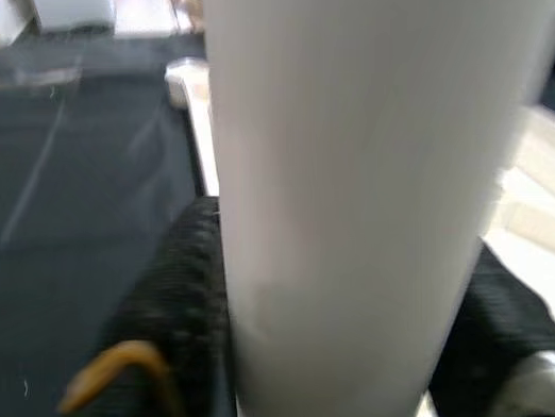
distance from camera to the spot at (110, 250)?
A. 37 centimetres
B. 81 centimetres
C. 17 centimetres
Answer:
A
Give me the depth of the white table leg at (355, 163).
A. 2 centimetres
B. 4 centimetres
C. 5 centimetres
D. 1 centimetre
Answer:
C
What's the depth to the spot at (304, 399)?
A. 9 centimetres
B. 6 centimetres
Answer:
B
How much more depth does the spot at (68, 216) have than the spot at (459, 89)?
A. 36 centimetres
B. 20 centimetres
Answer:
A
